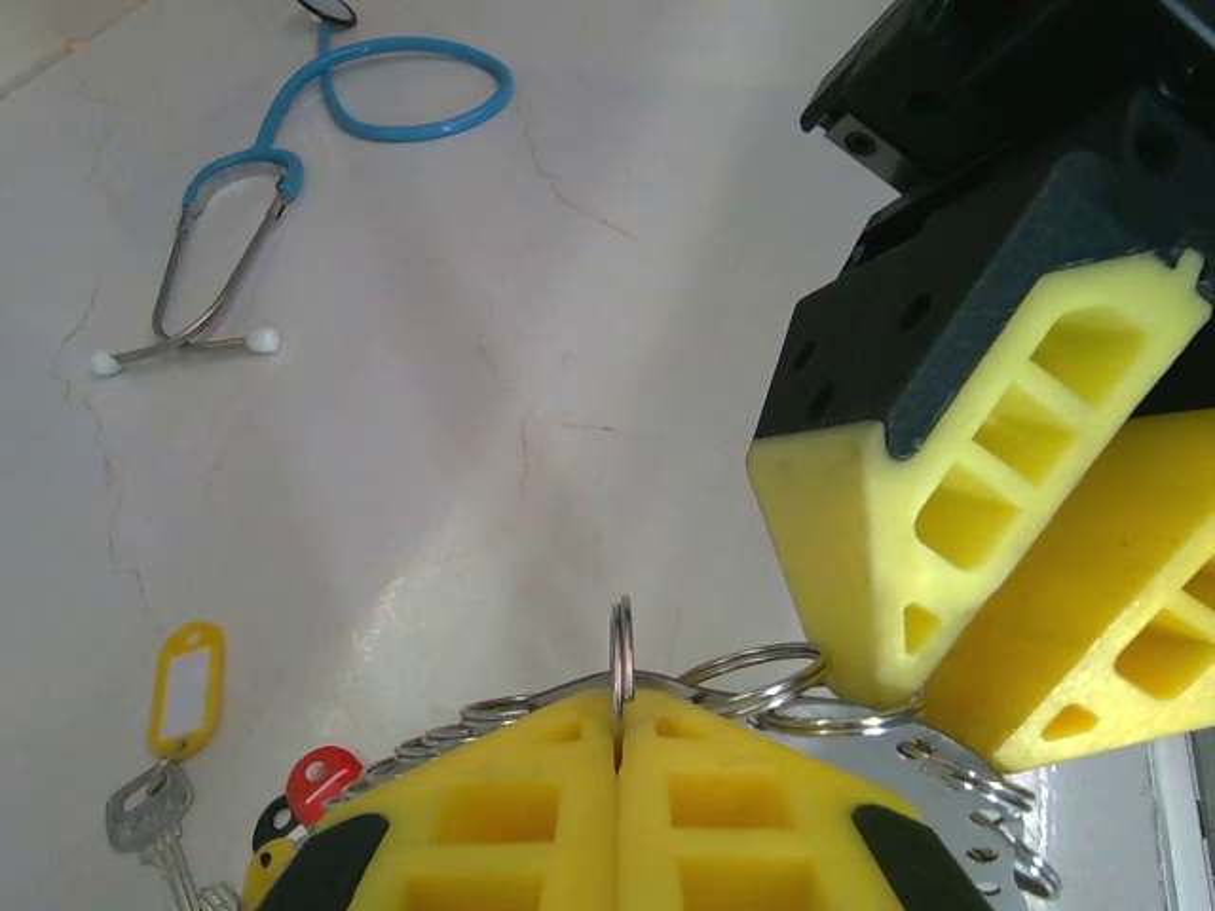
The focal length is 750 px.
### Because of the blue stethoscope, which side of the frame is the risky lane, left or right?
left

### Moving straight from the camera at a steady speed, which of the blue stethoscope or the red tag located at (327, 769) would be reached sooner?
the red tag

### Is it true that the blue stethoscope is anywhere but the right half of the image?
yes

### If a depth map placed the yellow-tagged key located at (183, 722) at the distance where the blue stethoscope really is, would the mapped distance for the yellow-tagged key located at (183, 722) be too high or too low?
too high

